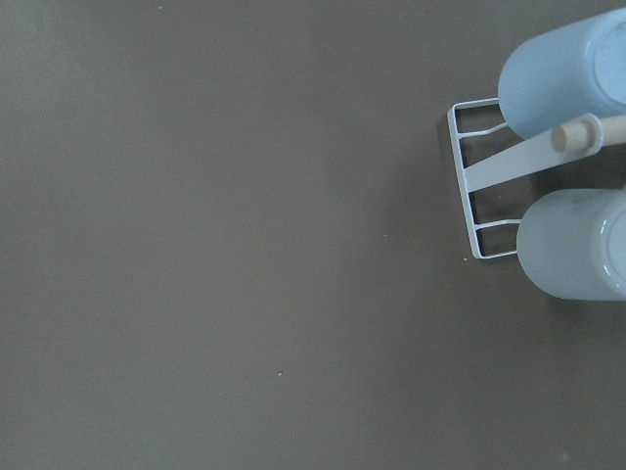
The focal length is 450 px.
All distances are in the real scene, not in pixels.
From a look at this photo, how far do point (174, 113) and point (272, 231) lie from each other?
13.0 centimetres

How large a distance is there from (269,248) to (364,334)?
0.354 ft

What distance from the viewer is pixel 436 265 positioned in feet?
1.27

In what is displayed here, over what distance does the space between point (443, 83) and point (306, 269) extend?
0.651 feet

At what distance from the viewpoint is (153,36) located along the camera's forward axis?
0.39m

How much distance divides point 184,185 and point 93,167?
0.253ft

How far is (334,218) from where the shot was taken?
0.39 m

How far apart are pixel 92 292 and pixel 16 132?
0.15 metres

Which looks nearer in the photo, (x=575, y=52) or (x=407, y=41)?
(x=575, y=52)

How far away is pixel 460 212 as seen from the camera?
15.32 inches

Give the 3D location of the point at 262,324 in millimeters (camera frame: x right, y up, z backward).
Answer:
(-43, -73, -381)

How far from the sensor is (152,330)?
1.241ft

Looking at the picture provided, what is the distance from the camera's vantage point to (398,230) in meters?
0.39

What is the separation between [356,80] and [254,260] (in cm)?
17.6

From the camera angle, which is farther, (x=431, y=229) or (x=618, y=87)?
(x=431, y=229)

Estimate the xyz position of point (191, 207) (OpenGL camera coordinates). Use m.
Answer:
(-0.103, 0.026, -0.382)

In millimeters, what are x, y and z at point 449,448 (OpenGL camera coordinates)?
(114, -178, -383)

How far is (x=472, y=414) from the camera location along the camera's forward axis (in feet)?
1.26

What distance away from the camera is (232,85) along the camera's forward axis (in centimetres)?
38.6

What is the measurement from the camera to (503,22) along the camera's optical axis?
15.54 inches
